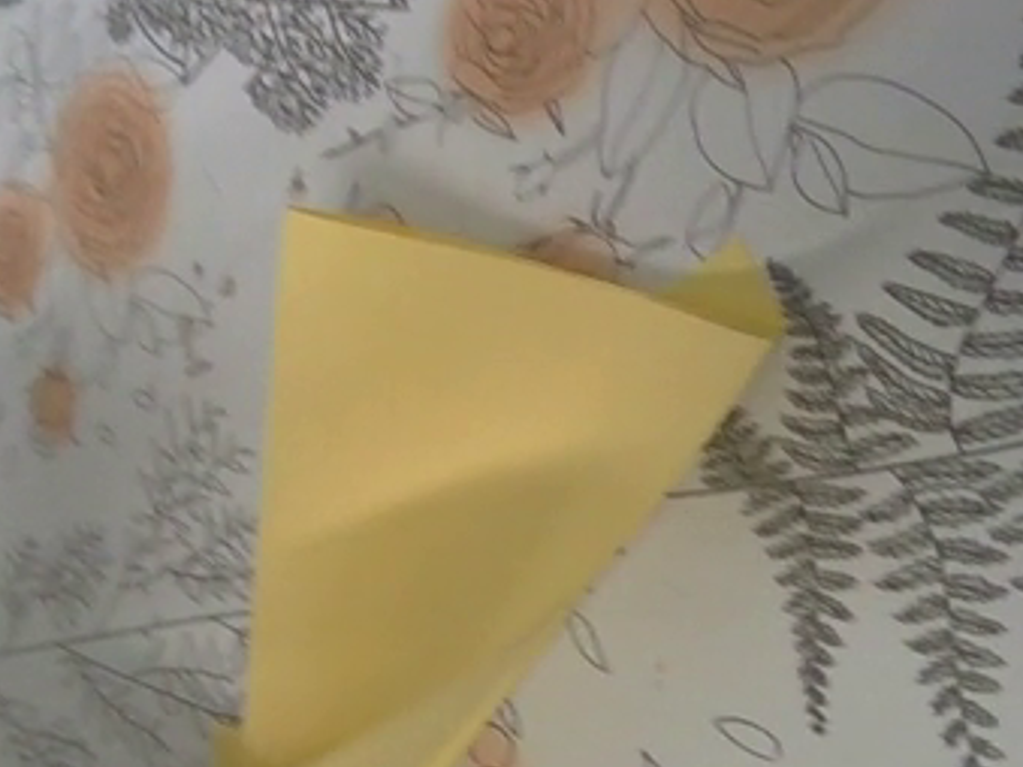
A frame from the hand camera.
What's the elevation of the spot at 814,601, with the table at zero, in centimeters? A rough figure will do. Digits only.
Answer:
0
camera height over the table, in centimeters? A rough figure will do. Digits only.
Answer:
14
